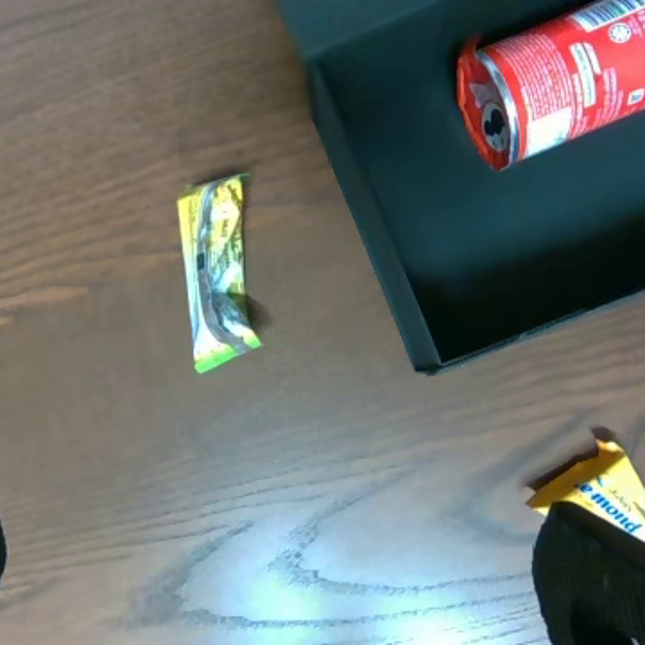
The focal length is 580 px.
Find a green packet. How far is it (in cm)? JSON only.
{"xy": [210, 203], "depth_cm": 36.2}
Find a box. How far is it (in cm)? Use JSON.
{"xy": [507, 249], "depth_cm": 36.2}
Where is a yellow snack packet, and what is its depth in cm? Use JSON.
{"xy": [595, 484], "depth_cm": 32.5}
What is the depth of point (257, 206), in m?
0.391
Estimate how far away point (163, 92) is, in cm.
40.8
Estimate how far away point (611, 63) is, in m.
0.298
